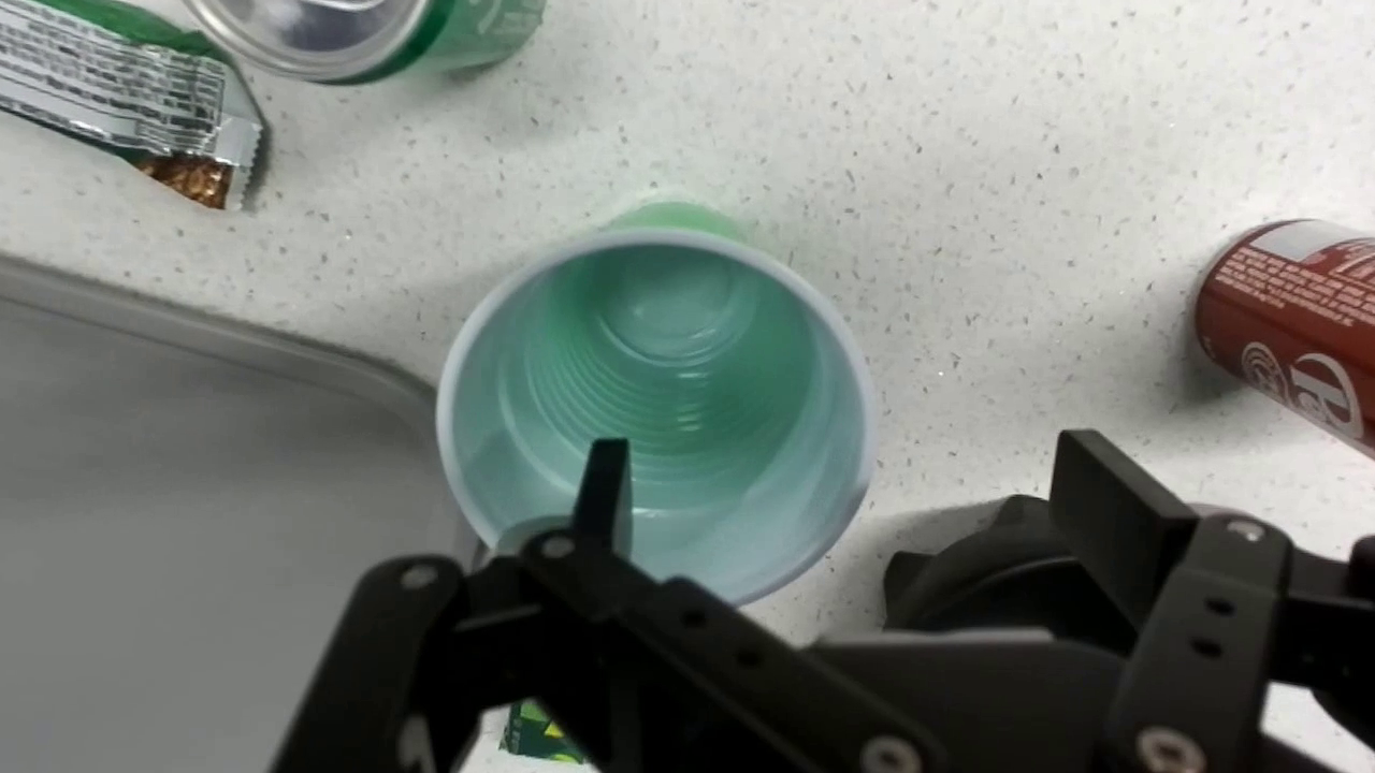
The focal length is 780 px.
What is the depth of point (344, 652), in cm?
9.1
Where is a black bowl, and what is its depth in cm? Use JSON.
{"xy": [999, 570], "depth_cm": 24.9}
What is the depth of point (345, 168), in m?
0.26
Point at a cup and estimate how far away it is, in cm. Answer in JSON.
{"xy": [689, 429], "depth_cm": 24.3}
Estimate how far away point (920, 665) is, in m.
0.09
